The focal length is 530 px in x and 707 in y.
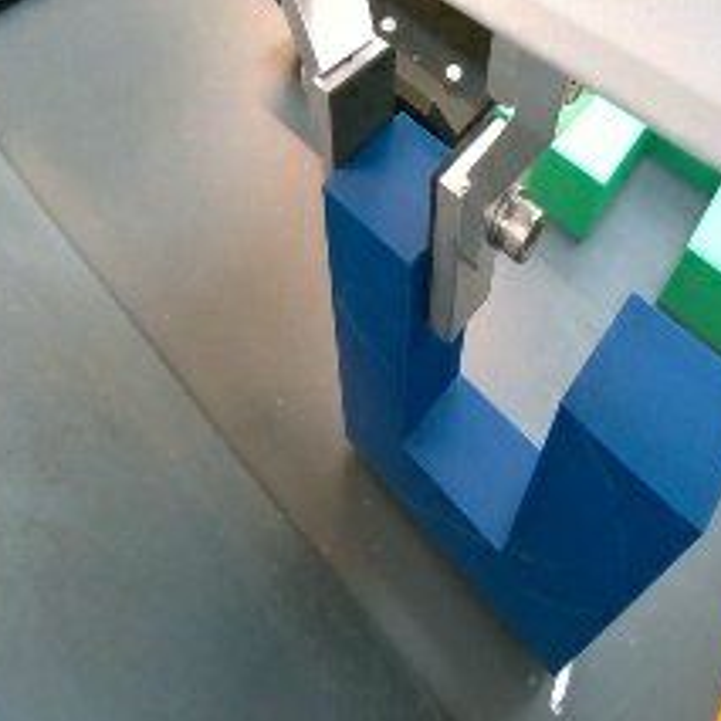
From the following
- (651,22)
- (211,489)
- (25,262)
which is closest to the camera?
(651,22)

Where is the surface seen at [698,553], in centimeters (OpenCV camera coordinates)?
(13.3, 5.7, 20.1)

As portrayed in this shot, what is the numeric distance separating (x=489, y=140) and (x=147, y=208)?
214mm

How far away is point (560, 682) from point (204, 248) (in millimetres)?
211

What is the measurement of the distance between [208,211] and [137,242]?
0.04 meters

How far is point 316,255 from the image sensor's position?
262 millimetres

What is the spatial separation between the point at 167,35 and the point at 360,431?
9.96 inches

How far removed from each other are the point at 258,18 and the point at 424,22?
0.11 metres

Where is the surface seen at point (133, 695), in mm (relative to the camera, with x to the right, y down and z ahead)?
(-53, 59, 123)

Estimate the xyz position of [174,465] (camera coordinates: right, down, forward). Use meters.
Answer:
(-0.065, 0.027, 0.185)

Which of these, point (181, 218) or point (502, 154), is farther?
point (181, 218)

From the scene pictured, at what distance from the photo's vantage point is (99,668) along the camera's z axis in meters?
0.12

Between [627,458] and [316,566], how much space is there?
0.12 m

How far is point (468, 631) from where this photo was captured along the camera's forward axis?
0.19m

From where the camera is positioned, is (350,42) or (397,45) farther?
(397,45)

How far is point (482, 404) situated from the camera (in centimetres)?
17.9

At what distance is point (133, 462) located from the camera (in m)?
0.17

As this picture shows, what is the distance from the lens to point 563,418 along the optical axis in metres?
0.10

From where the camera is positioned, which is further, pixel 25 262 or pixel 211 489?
pixel 25 262

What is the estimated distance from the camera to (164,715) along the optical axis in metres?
0.12

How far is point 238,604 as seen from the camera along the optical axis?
158mm

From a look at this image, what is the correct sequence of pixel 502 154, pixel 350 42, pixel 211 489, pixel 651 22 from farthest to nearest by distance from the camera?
1. pixel 211 489
2. pixel 350 42
3. pixel 502 154
4. pixel 651 22

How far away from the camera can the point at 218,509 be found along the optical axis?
18.1 centimetres
